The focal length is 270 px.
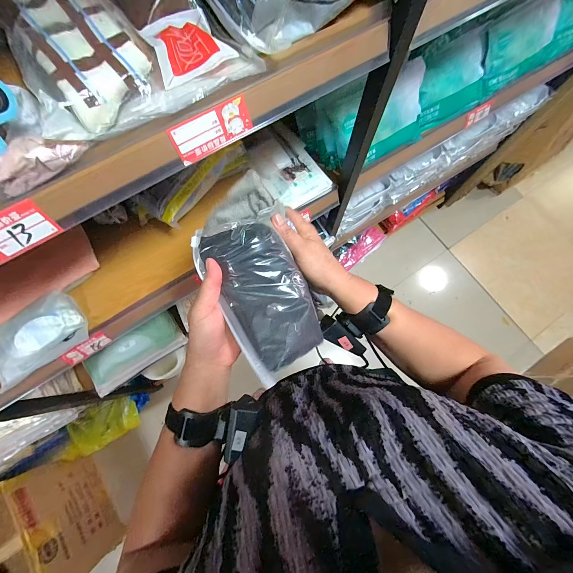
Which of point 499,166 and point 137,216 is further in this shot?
point 499,166

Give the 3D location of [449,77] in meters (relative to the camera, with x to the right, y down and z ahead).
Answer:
(0.381, -0.488, 0.638)

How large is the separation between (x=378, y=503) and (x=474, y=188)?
197.4 centimetres

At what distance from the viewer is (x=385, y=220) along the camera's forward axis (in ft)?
4.53

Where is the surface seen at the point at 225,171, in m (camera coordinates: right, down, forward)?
(-0.129, -0.242, 0.572)

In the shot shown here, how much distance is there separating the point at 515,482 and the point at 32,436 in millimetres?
1093

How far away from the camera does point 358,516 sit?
0.17m

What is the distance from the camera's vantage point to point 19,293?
523 mm

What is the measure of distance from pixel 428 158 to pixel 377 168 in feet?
0.75

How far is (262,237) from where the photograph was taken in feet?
0.99

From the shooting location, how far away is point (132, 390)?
3.725 feet

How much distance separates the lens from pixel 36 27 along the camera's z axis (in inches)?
9.18

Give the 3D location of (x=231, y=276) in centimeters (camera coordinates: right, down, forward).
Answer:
(-6.0, -1.1, 30.0)

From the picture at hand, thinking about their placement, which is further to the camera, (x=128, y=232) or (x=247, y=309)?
(x=128, y=232)

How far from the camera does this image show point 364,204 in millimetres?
850

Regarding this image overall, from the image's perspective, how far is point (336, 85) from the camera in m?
0.36

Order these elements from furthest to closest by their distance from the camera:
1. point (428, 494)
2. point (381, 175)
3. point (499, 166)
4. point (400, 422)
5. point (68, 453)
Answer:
point (499, 166)
point (68, 453)
point (381, 175)
point (400, 422)
point (428, 494)

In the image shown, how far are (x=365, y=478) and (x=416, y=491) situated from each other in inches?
1.30

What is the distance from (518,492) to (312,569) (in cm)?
12.7

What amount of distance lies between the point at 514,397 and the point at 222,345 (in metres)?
0.28

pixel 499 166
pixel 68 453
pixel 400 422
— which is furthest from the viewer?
pixel 499 166

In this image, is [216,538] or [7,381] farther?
[7,381]

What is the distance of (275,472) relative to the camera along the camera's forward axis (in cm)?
20.4
